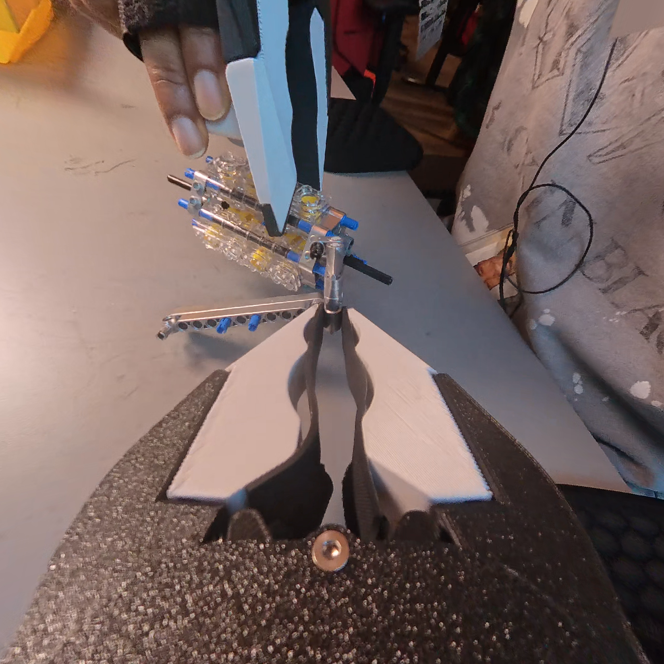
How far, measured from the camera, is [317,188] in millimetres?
178

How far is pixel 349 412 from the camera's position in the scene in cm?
18.8

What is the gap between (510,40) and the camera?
0.264 meters

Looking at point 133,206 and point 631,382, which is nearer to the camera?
point 631,382

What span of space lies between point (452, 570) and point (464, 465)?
0.024m

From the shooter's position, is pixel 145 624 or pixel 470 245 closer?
pixel 145 624

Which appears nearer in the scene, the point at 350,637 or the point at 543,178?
the point at 350,637

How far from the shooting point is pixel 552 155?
0.229 meters

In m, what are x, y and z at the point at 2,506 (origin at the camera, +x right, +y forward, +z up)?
(-0.128, 0.125, -0.068)

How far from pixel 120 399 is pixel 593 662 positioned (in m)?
0.183

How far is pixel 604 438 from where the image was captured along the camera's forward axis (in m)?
0.254

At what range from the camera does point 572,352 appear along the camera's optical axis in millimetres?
243

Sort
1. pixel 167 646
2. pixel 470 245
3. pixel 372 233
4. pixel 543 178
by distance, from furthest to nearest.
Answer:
pixel 470 245, pixel 372 233, pixel 543 178, pixel 167 646

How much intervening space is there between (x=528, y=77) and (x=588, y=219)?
118mm

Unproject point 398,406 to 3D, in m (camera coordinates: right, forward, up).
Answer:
(0.018, 0.084, -0.020)

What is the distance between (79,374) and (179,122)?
0.415ft

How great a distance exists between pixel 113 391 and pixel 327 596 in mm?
158

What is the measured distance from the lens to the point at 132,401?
0.161m

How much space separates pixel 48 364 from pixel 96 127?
0.226 meters

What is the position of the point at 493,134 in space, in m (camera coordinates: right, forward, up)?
(0.141, 0.286, 0.170)

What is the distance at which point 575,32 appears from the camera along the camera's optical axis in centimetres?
20.7

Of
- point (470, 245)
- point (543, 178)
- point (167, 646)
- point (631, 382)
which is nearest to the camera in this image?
point (167, 646)

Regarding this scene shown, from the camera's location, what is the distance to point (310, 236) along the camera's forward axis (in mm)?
160
